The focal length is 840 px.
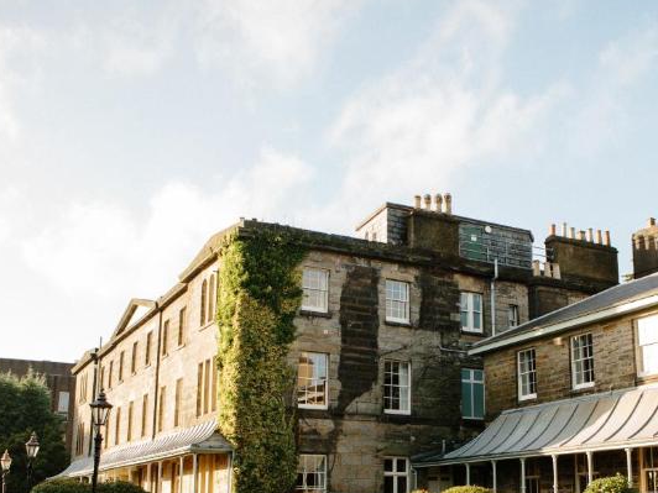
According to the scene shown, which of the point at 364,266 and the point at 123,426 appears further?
the point at 123,426

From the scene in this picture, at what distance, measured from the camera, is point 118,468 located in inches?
1361

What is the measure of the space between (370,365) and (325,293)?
2.93 metres

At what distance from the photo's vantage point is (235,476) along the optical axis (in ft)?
84.7

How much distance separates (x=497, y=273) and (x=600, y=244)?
595cm

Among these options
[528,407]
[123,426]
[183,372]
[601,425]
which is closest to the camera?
[601,425]

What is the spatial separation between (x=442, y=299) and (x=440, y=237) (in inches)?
100

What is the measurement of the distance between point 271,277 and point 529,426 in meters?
9.63

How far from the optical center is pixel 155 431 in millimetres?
35362

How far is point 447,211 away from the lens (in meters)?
33.3

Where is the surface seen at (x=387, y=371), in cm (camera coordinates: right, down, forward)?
(208, 444, 2957)

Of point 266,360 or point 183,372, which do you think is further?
point 183,372

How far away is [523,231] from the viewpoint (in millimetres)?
36546

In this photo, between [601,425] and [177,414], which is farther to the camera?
[177,414]

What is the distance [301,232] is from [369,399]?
20.2ft

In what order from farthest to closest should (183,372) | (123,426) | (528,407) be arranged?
(123,426), (183,372), (528,407)

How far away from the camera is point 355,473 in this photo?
27.7 m

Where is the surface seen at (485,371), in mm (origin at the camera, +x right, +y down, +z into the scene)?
(5711, 4564, 30135)

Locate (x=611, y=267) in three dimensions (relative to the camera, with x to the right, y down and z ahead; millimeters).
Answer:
(11974, 870, 34726)

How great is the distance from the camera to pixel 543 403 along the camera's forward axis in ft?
86.2

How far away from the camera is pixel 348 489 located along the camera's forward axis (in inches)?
1082

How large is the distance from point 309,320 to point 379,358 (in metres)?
2.89

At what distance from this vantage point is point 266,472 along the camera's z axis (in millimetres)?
26106
